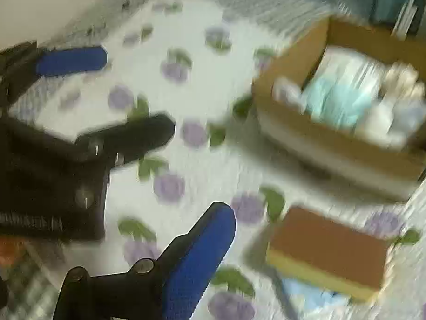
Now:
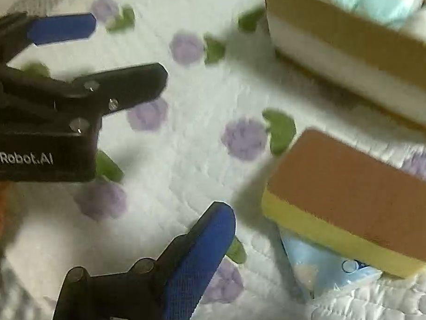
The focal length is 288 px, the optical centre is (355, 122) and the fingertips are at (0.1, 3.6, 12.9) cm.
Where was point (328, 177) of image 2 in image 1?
[309, 237]
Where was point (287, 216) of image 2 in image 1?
[283, 263]
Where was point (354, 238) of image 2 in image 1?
[329, 275]
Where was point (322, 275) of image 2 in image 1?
[308, 302]
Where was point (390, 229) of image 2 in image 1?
[354, 270]
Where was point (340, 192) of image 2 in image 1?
[318, 247]
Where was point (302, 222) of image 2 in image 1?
[293, 267]
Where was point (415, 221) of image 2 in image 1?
[370, 264]
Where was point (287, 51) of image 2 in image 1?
[273, 136]
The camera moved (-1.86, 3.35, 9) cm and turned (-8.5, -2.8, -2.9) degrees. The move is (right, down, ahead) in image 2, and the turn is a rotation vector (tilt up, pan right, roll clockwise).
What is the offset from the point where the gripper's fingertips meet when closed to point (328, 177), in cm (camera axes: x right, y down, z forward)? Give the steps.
In image 1: (309, 237)
Lens distortion: too large to triangulate
Estimated depth ≈ 17.8 cm
Right of the camera = (x - centre x) × depth / focal length = (328 - 355) × 17.8 / 288 = -1.7 cm
Down from the camera = (y - centre y) × depth / focal length = (177 - 122) × 17.8 / 288 = 3.4 cm
From the fingertips = (right, down, depth) - fingertips = (-1.7, 3.4, 17.8) - (0.1, 3.6, 12.9) = (-1.8, -0.2, 4.9) cm
Would closing now pinch that exact spot? no
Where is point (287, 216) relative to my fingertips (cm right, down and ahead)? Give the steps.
In image 1: (283, 263)
Lens distortion: too large to triangulate
Estimated depth ≈ 15.9 cm
Right of the camera ≈ -4.0 cm
Down from the camera ≈ 5.5 cm
From the fingertips = (right, down, depth) - fingertips = (-4.0, 5.5, 15.9) - (0.1, 3.6, 12.9) = (-4.1, 1.9, 3.0) cm
Would closing now pinch that exact spot? no
